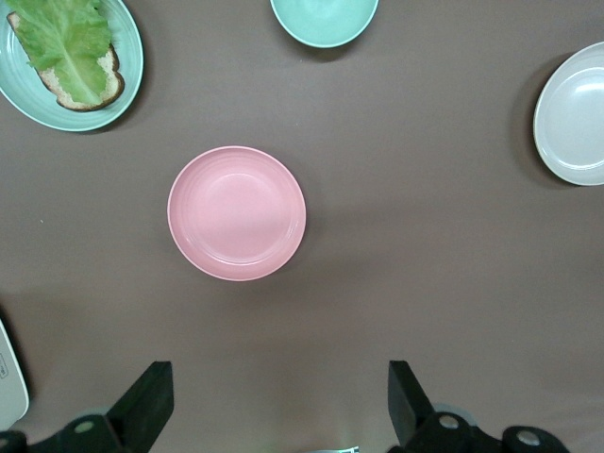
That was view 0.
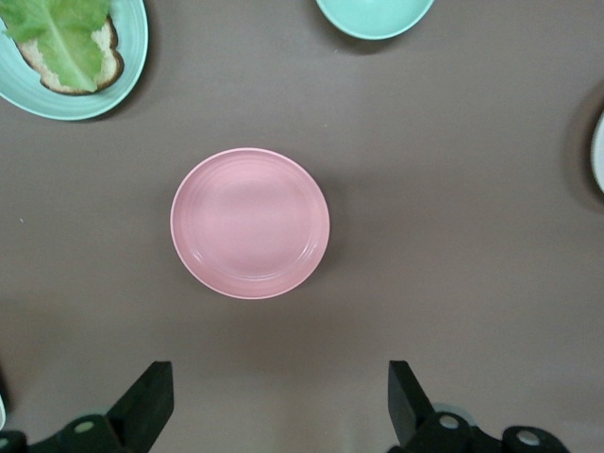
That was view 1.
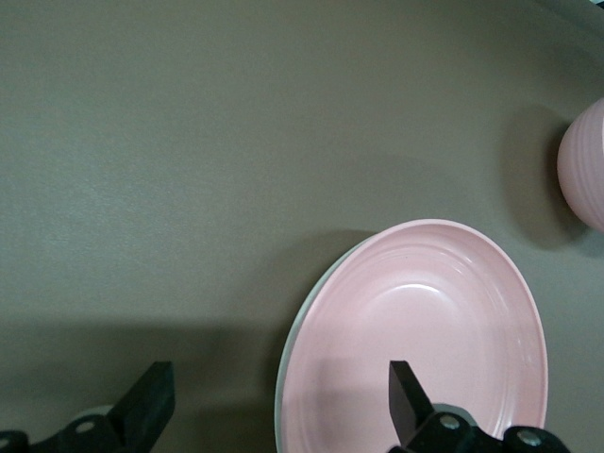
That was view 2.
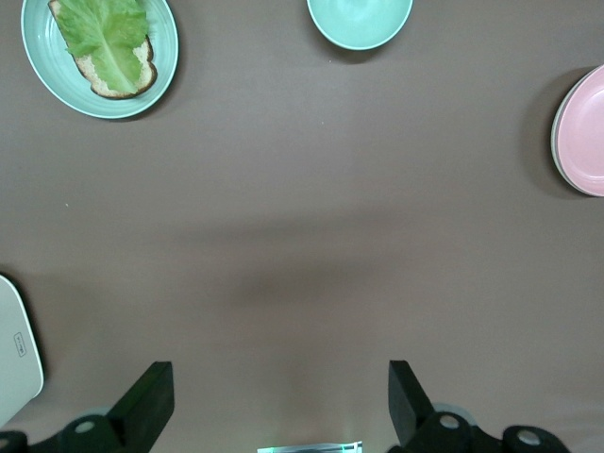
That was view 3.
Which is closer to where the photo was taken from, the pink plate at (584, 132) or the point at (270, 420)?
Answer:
The pink plate at (584, 132), I think.
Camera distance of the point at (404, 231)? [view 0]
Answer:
The depth is 56.7cm.
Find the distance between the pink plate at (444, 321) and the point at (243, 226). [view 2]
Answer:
approx 15.0cm
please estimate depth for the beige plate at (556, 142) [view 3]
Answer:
It's about 53.5cm away.
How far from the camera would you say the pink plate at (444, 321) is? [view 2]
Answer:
I'd say 24.8cm.
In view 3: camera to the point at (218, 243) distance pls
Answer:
Around 57.3cm.
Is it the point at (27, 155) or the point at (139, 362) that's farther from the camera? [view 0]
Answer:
I'd go with the point at (139, 362).
